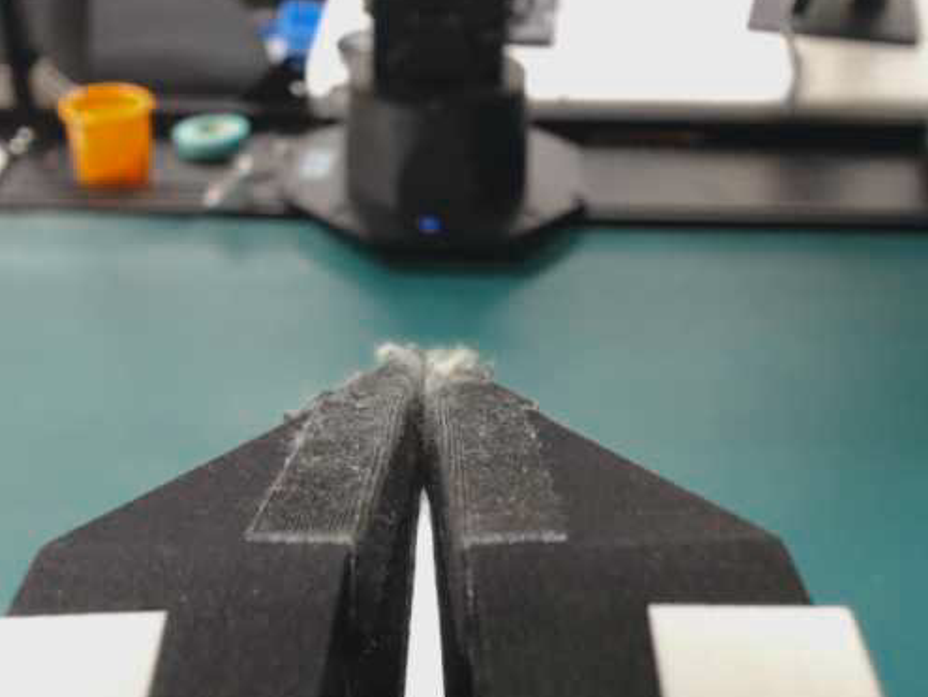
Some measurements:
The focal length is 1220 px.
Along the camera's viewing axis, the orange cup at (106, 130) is 83.7 cm out.
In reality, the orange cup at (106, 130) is 5.8 cm wide.
